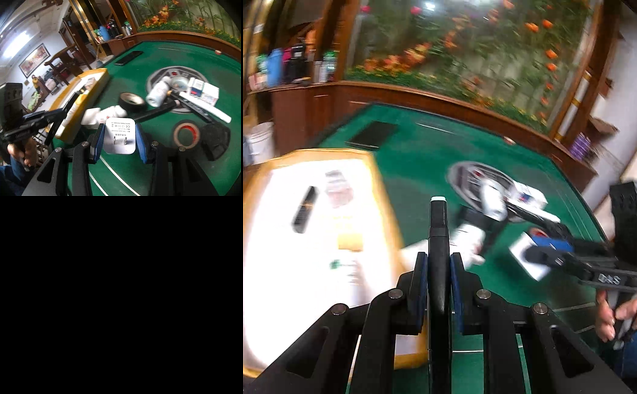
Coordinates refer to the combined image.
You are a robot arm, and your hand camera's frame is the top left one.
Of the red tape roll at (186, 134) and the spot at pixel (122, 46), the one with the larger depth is the spot at pixel (122, 46).
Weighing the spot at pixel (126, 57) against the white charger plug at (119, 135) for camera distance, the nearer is the white charger plug at (119, 135).
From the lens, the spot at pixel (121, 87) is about 29.3 centimetres away.
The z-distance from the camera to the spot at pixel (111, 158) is 15.4 centimetres.
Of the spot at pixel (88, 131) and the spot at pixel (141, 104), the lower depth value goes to the spot at pixel (141, 104).
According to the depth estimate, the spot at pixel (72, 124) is 21.0 centimetres from the camera.
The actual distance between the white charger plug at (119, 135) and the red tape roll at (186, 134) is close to 12.5 centimetres.
